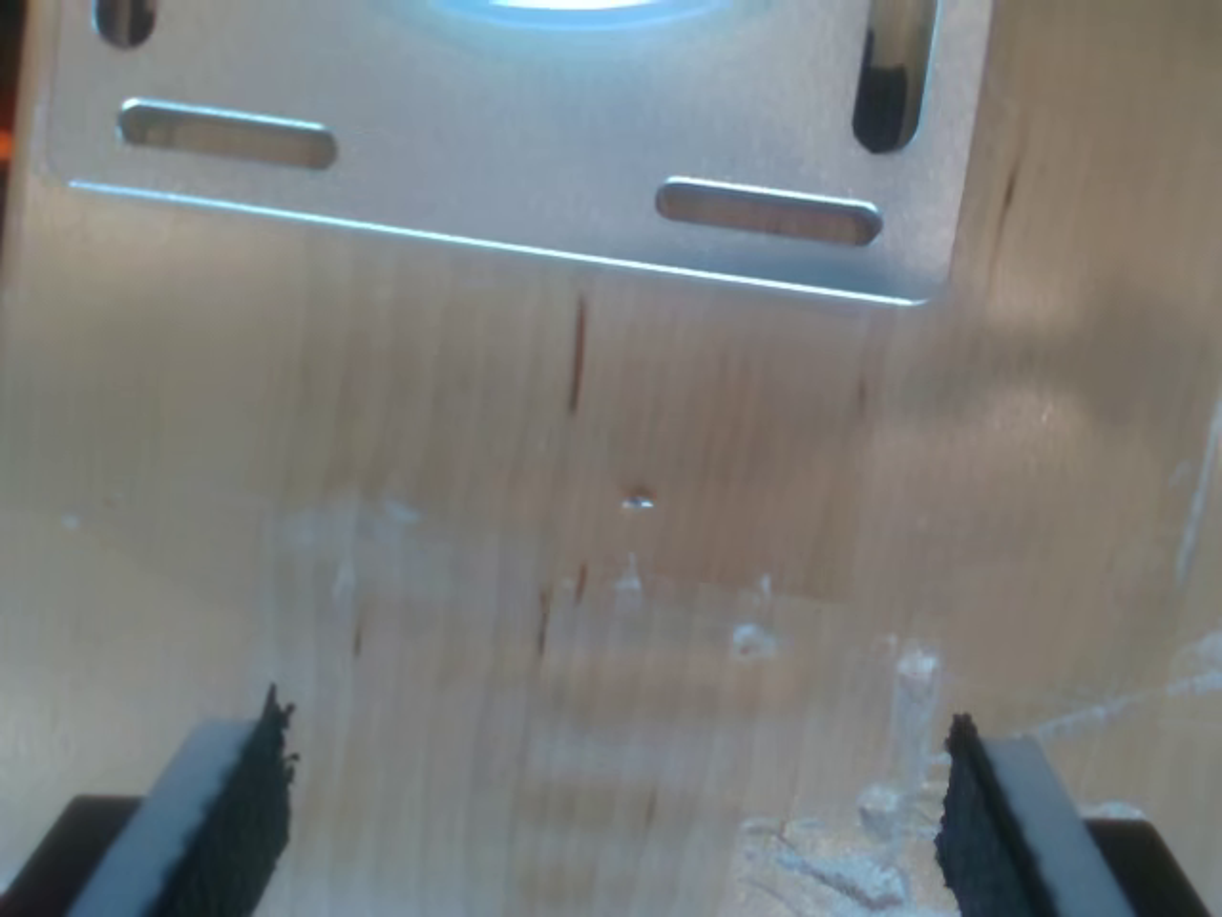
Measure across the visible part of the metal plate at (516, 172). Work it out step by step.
Real size ≈ 12.9 cm
Edge pixels: (42, 153), (967, 153)
Size in the image = 967 − 42 = 925 px
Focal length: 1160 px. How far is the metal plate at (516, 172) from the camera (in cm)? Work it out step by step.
Depth = focal length × real size / size in the image = 1160 × 12.9 / 925 = 16.2 cm
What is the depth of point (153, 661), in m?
0.18
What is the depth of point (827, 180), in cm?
16.1
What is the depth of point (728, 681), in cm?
17.5
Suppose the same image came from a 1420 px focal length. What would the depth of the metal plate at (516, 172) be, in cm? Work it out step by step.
Depth = focal length × real size / size in the image = 1420 × 12.9 / 925 = 19.8 cm
